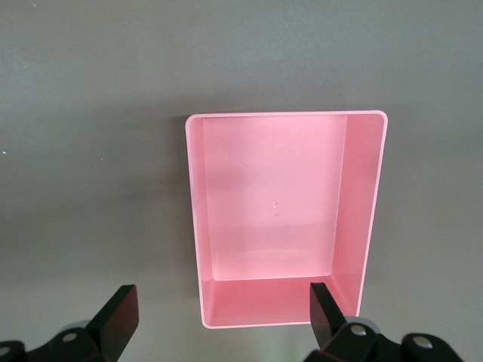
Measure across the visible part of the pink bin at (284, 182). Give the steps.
True size ≈ 32.4 cm
Edges: (286, 113), (291, 324)
Size in the image = √((291 − 286)² + (324 − 113)²) = 211 px
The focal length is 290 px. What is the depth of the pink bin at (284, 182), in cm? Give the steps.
Depth = focal length × true size / size in the image = 290 × 32.4 / 211 = 44.5 cm
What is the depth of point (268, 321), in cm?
44.9
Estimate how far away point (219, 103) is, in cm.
42.8
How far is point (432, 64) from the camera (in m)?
0.422
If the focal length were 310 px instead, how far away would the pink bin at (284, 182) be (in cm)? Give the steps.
Depth = focal length × true size / size in the image = 310 × 32.4 / 211 = 47.6 cm
